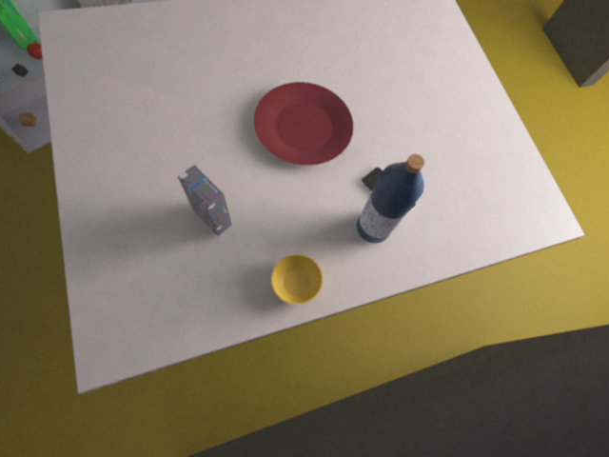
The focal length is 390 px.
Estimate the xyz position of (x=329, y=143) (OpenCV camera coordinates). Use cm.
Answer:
(6.8, -22.4, 102.4)

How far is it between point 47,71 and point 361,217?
2.852 feet

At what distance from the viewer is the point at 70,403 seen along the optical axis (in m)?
1.452

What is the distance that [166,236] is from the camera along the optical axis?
0.908m

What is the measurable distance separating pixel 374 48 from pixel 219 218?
0.729 meters

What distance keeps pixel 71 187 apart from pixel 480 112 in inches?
42.74

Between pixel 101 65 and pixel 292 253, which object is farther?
pixel 101 65

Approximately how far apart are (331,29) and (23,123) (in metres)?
1.437

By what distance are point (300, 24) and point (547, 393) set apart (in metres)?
1.124

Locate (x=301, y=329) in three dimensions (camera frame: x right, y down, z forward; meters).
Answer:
(-0.010, 0.411, 1.593)

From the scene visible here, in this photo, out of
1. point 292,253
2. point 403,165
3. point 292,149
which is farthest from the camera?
point 292,149

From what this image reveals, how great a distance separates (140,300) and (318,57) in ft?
2.635

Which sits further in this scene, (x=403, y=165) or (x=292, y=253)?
(x=292, y=253)

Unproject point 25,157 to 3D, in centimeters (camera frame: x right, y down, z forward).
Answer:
(-118.4, -30.3, 177.9)

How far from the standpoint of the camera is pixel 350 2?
122.8cm

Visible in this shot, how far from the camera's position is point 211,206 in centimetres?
77.5

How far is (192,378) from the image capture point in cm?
150.4

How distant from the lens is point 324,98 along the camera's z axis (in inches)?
41.97

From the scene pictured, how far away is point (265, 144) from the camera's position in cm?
98.9

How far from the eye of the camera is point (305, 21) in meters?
1.182

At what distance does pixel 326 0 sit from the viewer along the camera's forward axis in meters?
1.222

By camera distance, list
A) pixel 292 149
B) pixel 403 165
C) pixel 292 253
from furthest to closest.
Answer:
pixel 292 149 → pixel 292 253 → pixel 403 165
